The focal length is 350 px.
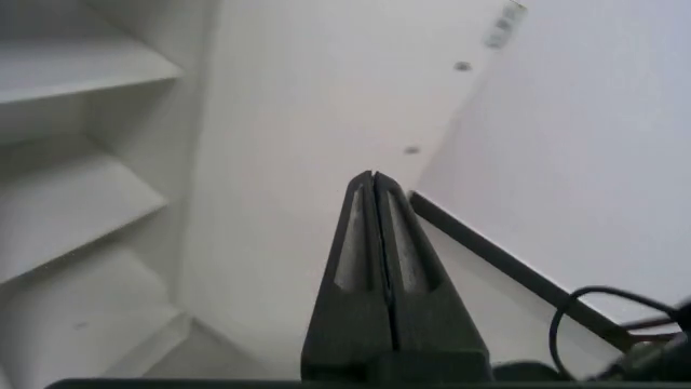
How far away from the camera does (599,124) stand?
0.664 metres

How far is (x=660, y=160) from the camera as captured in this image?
655 mm

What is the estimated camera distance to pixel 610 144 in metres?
0.670

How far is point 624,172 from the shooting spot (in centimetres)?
67.6

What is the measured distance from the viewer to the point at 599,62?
0.643 meters

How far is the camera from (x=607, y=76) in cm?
64.3

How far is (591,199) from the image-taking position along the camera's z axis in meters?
0.705

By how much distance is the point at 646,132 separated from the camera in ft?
2.141
